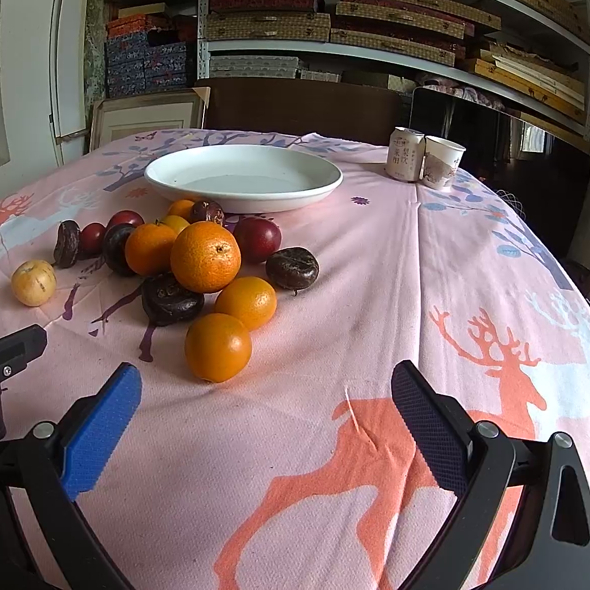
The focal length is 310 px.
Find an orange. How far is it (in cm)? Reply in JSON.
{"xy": [216, 342], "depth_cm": 15.9}
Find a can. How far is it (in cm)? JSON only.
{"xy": [405, 152], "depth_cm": 46.1}
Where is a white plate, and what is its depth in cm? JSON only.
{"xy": [244, 177], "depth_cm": 43.4}
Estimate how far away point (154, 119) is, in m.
1.250
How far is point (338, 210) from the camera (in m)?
0.366
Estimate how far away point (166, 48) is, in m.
1.177
